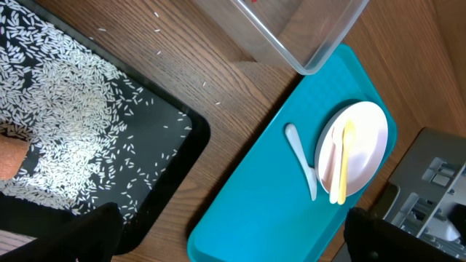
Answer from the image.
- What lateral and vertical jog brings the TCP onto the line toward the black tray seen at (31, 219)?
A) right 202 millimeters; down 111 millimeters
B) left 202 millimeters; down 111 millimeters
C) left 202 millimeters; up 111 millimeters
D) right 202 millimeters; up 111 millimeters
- B)
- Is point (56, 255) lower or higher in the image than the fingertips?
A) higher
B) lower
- B)
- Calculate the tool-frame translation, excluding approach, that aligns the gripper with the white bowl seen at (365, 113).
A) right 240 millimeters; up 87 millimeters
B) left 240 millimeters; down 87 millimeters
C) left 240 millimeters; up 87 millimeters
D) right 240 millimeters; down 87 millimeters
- D)
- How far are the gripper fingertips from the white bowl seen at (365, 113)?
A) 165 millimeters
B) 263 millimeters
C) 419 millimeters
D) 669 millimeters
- C)
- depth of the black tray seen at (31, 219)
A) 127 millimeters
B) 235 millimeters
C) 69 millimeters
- B)
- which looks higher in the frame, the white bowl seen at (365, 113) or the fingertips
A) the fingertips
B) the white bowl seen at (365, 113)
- B)
